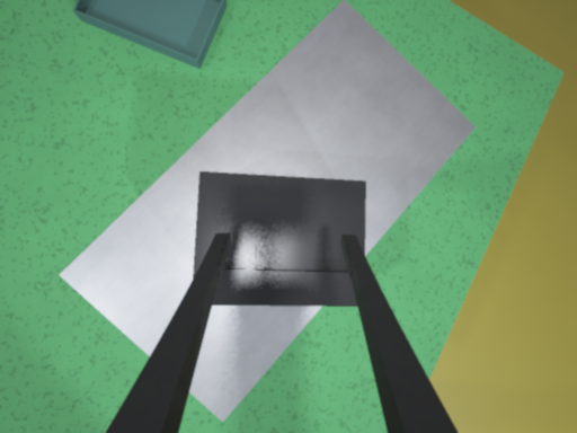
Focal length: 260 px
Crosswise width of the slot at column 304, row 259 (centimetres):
2.0
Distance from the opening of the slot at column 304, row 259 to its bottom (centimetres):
0.7
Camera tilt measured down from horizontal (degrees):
83
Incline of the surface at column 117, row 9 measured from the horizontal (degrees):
0
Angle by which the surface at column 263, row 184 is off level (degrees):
0
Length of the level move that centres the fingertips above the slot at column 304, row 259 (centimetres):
3.1
